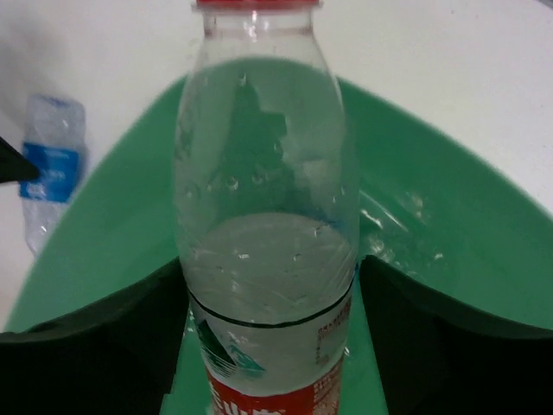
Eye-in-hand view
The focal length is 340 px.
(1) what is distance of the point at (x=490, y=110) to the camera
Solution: 0.329 meters
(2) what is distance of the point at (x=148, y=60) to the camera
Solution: 0.402 meters
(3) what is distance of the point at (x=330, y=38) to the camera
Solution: 0.357 meters
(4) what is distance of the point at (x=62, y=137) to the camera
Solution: 0.416 meters
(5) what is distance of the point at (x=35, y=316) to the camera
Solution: 0.148 meters
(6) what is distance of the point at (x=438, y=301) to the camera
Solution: 0.091 meters
